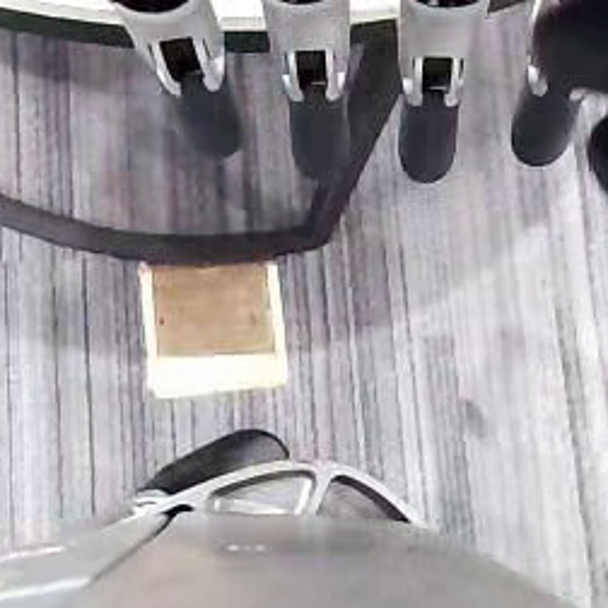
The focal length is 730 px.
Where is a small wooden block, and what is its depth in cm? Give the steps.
Position in the image: (211, 314)
Endpoints: (146, 333), (281, 322)
Size in the image = √((281 − 146)² + (333 − 322)²) = 135 px
Physical size ≈ 10.1 cm
Depth = focal length × physical size ÷ size in the image = 730 × 10.1 ÷ 135 = 54.6 cm
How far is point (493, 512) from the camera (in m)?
0.57
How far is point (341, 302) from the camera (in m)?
0.58
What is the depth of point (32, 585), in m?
0.10
